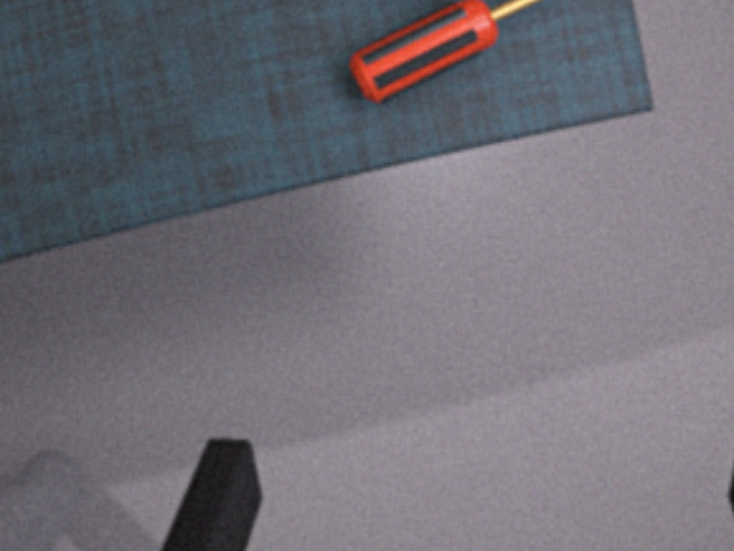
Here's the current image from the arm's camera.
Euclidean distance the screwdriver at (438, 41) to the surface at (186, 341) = 77 centimetres
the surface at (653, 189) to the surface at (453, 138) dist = 74 centimetres
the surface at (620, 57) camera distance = 37 centimetres
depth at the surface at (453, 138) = 37 centimetres
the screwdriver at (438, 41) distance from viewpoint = 34 centimetres
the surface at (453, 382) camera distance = 107 centimetres
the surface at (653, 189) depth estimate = 104 centimetres
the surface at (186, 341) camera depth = 104 centimetres
